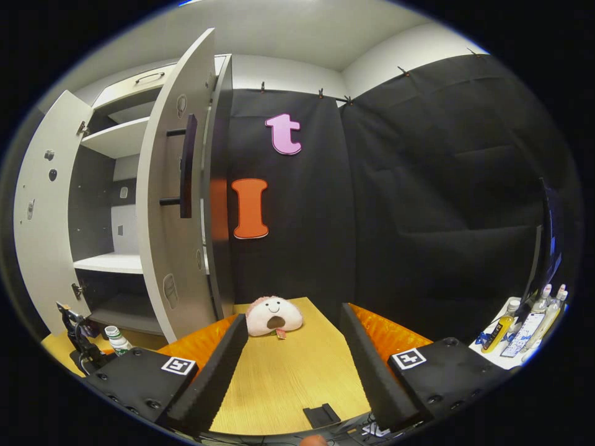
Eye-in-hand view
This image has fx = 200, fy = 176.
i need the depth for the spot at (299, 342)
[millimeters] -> About 526 millimetres
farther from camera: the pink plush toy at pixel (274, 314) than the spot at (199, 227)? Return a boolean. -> True
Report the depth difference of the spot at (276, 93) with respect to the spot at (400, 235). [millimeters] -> About 152 millimetres
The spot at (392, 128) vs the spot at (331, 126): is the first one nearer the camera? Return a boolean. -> True
